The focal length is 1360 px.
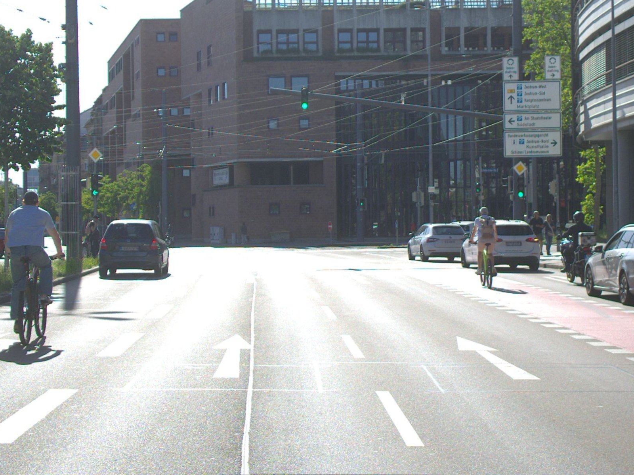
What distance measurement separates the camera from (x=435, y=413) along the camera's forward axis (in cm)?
1092

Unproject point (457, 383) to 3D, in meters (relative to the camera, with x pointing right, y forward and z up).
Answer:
(1.35, 12.99, -1.39)

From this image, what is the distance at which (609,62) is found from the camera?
46.7 meters

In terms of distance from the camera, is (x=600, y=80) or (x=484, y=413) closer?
(x=484, y=413)

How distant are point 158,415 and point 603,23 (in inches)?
1728

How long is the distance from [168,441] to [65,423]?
1.15 meters

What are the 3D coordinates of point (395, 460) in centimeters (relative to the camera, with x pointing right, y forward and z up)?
(51, 883, -144)

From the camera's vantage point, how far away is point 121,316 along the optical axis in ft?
70.1

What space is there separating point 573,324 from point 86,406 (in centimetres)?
1104

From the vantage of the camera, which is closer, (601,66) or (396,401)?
(396,401)

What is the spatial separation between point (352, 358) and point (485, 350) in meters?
1.84

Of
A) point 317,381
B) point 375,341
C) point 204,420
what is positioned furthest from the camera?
point 375,341

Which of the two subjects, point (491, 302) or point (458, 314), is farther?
point (491, 302)

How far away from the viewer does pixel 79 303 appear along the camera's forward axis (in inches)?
944

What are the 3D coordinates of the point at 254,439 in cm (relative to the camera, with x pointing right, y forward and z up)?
(-44, 957, -142)

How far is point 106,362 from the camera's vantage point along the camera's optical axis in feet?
47.8

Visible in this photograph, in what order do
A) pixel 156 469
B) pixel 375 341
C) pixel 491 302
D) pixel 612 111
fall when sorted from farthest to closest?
1. pixel 612 111
2. pixel 491 302
3. pixel 375 341
4. pixel 156 469

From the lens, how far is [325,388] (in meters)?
12.5

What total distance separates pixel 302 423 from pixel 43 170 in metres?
23.1

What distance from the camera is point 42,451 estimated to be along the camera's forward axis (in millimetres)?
8965

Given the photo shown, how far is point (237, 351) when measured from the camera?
15.8 metres

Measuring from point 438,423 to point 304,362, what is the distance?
14.8ft

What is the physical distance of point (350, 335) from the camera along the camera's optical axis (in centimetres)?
1817
